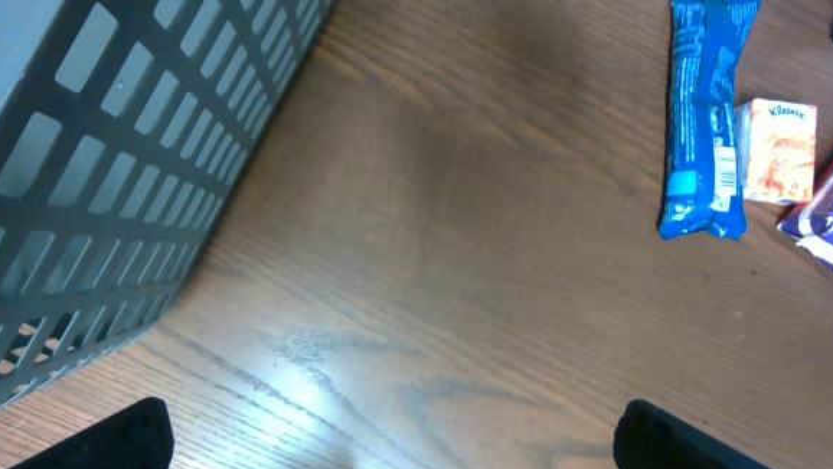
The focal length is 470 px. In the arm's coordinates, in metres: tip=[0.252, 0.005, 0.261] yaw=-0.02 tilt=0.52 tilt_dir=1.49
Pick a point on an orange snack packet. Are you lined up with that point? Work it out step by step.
Orange snack packet: pixel (777, 124)
Going straight down, the gripper lands at: (377, 326)
Error right in the picture ≈ 0.302 m
Error up in the picture ≈ 0.155 m
Picture right, in the arm's axes = (cos(yaw), sin(yaw)) = (cos(-0.02), sin(-0.02)) = (1.000, -0.020)
Picture up, in the arm's axes = (-sin(yaw), cos(yaw)) = (0.020, 1.000)
Move = error right × picture right + error up × picture up = 0.302 × (1.000, -0.020) + 0.155 × (0.020, 1.000) = (0.305, 0.149) m
Goal = tip + move = (0.252, 0.005) + (0.305, 0.149) = (0.557, 0.154) m
Length of the move = √(0.305² + 0.149²) = 0.339 m
Lined up (within 0.02 m)? 0.339 ≥ 0.02, so no
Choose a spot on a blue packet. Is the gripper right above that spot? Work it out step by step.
Blue packet: pixel (712, 22)
Going straight down, the gripper lands at: (377, 326)
Error right in the picture ≈ 0.256 m
Error up in the picture ≈ 0.236 m
Picture right, in the arm's axes = (cos(yaw), sin(yaw)) = (cos(-0.02), sin(-0.02)) = (1.000, -0.020)
Picture up, in the arm's axes = (-sin(yaw), cos(yaw)) = (0.020, 1.000)
Move = error right × picture right + error up × picture up = 0.256 × (1.000, -0.020) + 0.236 × (0.020, 1.000) = (0.261, 0.231) m
Goal = tip + move = (0.252, 0.005) + (0.261, 0.231) = (0.513, 0.236) m
Length of the move = √(0.261² + 0.231²) = 0.349 m
Lined up (within 0.02 m)? 0.349 ≥ 0.02, so no
